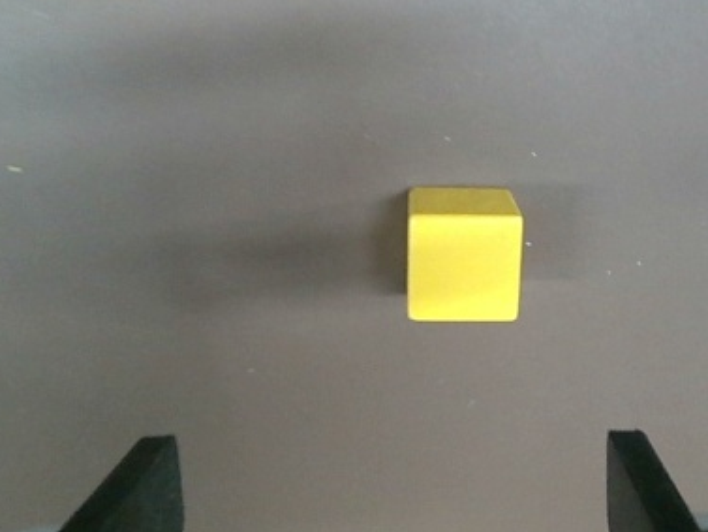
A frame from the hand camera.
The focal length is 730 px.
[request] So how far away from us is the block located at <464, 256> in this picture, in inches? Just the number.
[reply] 13.0
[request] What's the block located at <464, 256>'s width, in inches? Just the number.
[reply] 2.0
